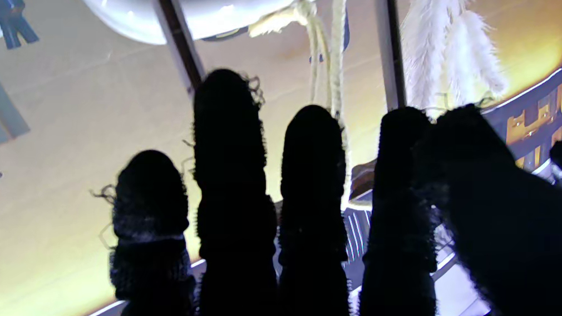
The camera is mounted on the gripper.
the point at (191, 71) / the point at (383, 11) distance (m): 0.11
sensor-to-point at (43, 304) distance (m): 0.33
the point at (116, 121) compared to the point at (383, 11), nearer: point at (383, 11)
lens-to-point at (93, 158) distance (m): 0.33
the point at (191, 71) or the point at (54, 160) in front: point at (191, 71)
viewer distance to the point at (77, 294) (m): 0.34
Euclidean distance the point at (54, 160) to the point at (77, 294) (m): 0.16
